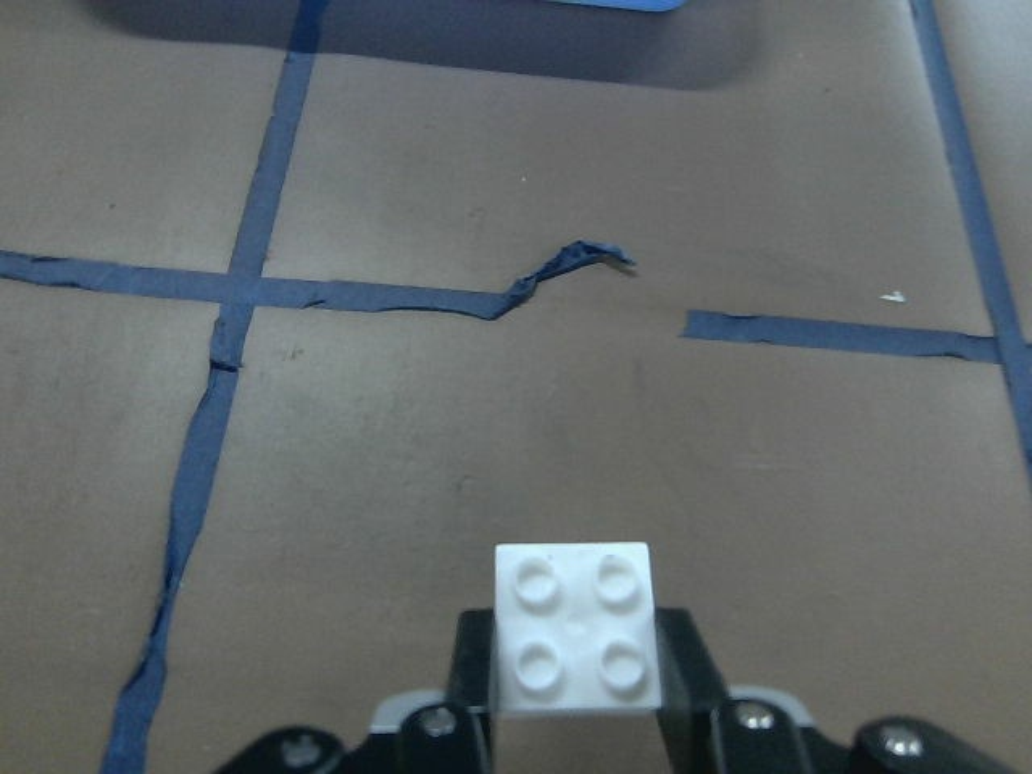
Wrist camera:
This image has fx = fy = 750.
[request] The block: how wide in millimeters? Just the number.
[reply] 30
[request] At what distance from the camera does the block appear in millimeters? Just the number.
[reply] 144
